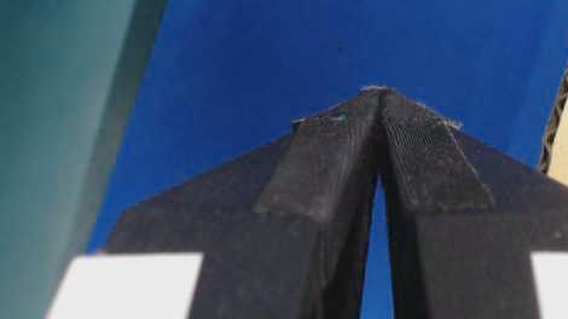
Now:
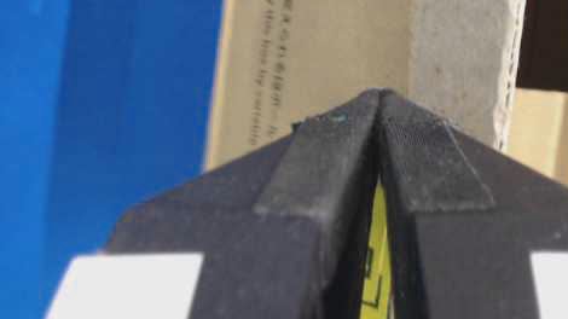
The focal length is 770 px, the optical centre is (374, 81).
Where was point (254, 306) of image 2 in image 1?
on the gripper
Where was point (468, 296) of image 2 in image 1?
on the gripper
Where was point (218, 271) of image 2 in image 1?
on the gripper
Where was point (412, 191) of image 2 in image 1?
on the gripper
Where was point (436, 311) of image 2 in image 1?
on the gripper
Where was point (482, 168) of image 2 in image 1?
on the gripper
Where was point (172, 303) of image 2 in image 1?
on the gripper
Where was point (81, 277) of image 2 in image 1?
on the gripper
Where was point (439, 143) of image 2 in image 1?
on the gripper
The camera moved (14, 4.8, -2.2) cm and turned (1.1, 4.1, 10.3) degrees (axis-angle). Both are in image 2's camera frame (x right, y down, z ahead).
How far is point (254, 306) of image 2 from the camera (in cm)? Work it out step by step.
Match in image 1: it moves with the camera, so can't triangulate
Depth ~ 6.5 cm
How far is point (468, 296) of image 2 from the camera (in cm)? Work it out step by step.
Match in image 1: it moves with the camera, so can't triangulate
Depth ~ 6.7 cm
